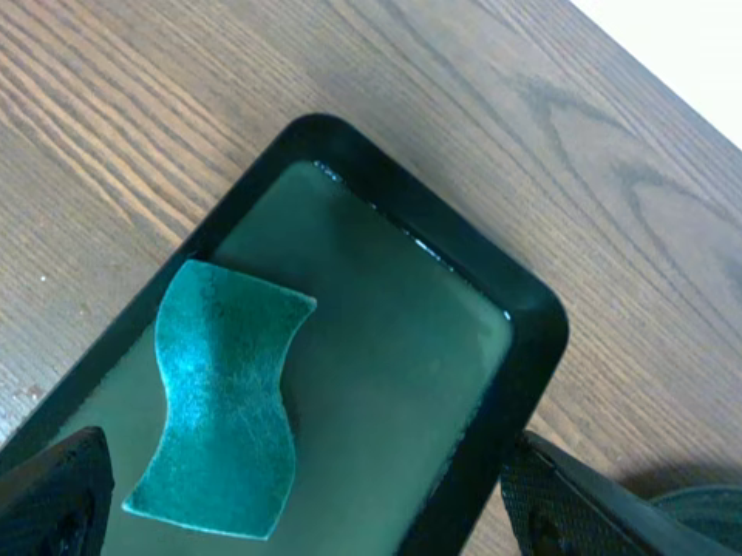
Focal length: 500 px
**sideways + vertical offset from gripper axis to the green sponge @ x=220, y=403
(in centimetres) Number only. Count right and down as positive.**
-3.9, 7.6

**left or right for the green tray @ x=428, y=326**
right

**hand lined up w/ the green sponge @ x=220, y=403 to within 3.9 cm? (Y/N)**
N

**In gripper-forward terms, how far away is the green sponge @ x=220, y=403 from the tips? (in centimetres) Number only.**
10.5

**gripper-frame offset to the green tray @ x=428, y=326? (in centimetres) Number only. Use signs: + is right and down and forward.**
6.9, 7.9, 17.6

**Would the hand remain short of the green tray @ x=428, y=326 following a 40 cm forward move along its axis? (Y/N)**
N

